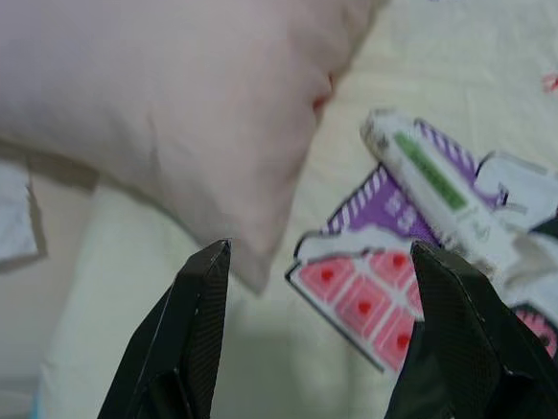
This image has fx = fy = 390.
(1) 29 cm: is the point at (188,134) farther than that from the camera?
Solution: no
(2) How far off is the point at (361,310) from whoever took this picture (cm)?
Solution: 23.6
(3) What's the camera depth reading for the pink-and-purple packet seen at (364,303) (cm)?
Solution: 23.8
(4) Which is further off, the point at (262,38) or the point at (326,79)?
Solution: point at (326,79)
(5) Which object has the greater depth, the point at (9,67) or the point at (314,156)?
Solution: point at (314,156)
(6) How far into the scene is the point at (239,306), counting from the camera (cm)?
Solution: 23.6
(7) Estimate the real-world distance between the point at (9,67) and the pink-and-purple packet seen at (364,303). I need it in cm.
Solution: 25.2
